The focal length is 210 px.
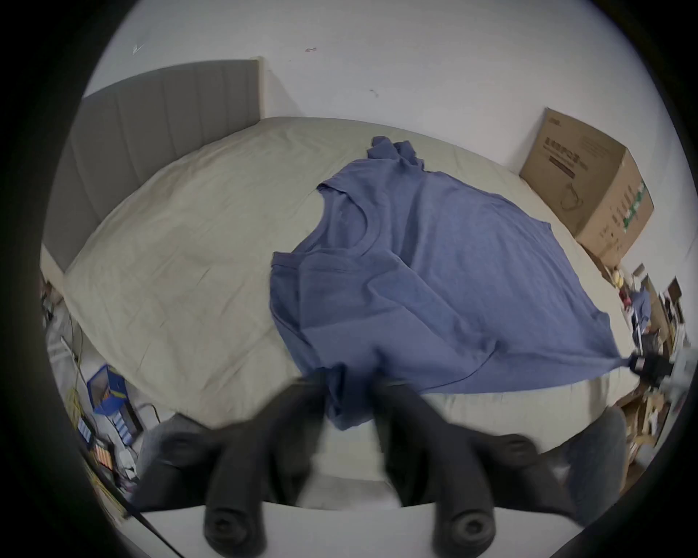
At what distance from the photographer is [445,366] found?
151 millimetres

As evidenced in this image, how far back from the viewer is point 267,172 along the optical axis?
0.356 m

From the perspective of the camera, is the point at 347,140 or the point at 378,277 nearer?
the point at 378,277

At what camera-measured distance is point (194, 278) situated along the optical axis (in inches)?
7.40

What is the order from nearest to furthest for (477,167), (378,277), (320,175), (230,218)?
1. (378,277)
2. (230,218)
3. (320,175)
4. (477,167)

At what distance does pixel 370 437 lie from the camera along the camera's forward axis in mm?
122

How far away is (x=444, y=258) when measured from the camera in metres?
0.251

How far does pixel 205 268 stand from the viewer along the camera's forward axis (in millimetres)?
199

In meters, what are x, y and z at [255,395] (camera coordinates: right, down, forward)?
(-0.072, 0.088, 0.130)

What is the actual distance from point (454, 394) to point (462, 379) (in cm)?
1.5

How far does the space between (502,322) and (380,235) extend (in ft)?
0.610

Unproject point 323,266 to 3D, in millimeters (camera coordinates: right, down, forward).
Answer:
(-26, -13, 201)

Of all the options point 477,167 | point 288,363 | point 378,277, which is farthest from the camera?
point 477,167

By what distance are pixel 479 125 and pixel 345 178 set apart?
3.313ft

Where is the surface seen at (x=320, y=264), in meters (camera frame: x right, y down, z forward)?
(-0.028, -0.015, 0.202)

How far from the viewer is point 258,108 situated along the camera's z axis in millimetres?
751

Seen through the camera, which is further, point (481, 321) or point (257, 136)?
point (257, 136)

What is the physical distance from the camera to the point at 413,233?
26.8cm

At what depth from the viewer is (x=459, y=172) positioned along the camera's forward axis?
1.687 feet

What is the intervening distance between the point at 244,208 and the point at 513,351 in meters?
0.398

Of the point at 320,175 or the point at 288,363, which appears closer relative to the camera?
the point at 288,363

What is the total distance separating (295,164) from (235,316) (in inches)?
14.19

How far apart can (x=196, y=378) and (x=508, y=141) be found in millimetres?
1450
